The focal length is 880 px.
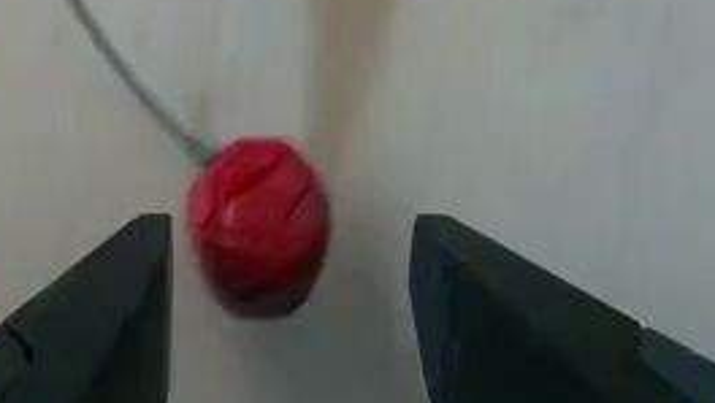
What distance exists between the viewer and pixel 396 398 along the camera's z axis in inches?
4.71

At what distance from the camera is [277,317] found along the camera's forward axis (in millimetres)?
117

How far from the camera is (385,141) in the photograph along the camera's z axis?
0.409 feet

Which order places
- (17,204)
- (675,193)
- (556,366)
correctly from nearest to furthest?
(556,366) < (17,204) < (675,193)

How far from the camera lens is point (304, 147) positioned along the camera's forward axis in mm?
122

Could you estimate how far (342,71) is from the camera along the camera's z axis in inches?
4.91

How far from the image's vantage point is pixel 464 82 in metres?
0.129

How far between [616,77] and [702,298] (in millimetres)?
33

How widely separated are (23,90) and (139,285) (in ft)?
0.149

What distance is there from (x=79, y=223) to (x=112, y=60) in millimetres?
23

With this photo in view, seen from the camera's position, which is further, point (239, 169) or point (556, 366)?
point (239, 169)

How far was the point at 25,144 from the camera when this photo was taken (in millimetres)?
113

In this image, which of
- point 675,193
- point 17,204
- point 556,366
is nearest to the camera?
point 556,366

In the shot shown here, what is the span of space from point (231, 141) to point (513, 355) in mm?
53

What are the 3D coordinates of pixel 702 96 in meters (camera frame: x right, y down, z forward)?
(0.050, -0.016, 0.137)

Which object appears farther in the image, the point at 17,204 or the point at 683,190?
the point at 683,190

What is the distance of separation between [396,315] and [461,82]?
35 mm

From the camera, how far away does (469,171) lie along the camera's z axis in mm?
127

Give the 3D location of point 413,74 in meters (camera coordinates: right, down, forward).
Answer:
(0.008, -0.018, 0.127)

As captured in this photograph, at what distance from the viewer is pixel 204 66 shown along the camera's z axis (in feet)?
0.394

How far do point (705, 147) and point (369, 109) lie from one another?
5.0cm

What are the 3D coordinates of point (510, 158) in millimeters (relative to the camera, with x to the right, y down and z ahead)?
(21, -6, 128)

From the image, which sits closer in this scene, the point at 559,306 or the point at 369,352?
the point at 559,306
